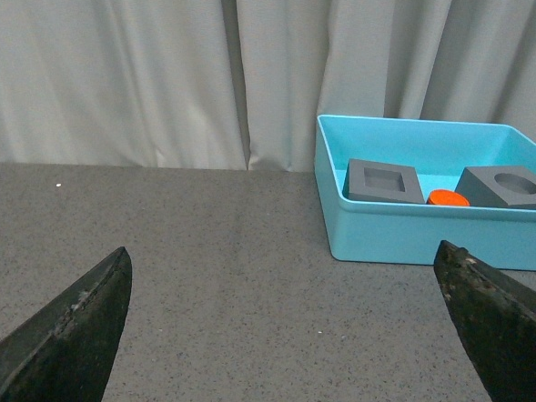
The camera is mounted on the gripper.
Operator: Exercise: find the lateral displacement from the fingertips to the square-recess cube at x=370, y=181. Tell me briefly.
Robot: About 16.0 cm to the right, I think.
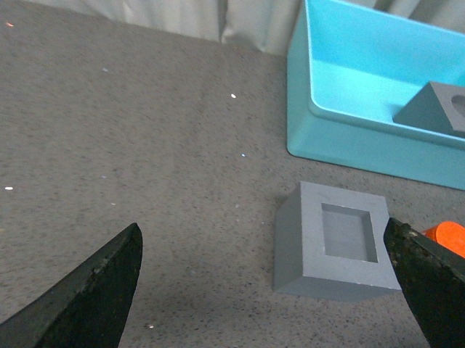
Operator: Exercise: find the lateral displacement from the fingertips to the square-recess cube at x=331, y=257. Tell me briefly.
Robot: About 7.4 cm to the right, I think.
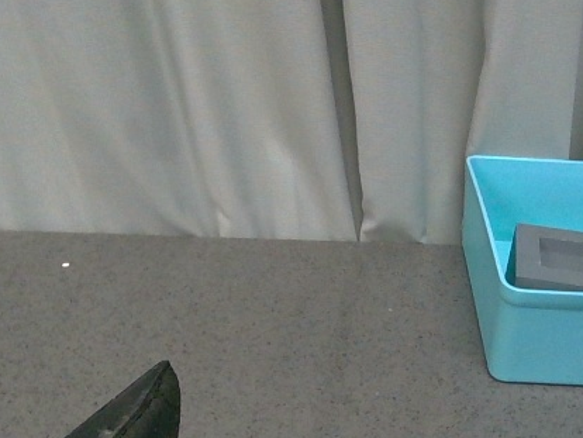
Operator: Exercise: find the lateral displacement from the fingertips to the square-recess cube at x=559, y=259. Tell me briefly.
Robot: About 16.8 cm to the right, I think.
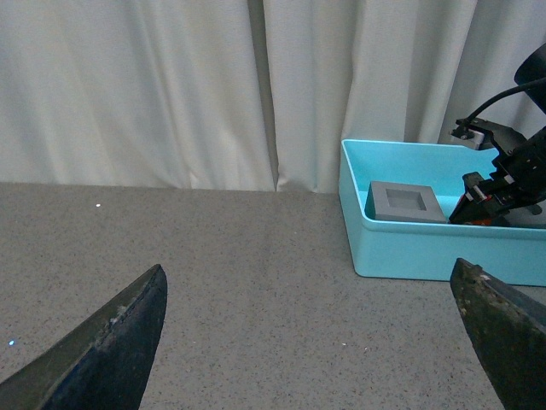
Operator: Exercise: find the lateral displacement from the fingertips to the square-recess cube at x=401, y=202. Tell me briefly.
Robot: About 17.4 cm to the right, I think.
